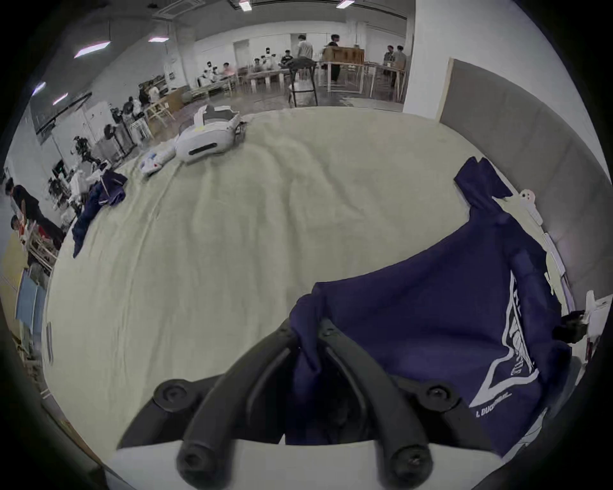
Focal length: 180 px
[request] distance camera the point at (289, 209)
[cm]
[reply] 26.1
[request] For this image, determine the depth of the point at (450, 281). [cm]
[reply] 16.7
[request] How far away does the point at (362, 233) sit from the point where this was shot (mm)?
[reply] 234
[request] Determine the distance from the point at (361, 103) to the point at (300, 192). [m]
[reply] 3.041
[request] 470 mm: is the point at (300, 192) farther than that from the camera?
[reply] No
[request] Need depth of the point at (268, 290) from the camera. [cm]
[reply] 19.6
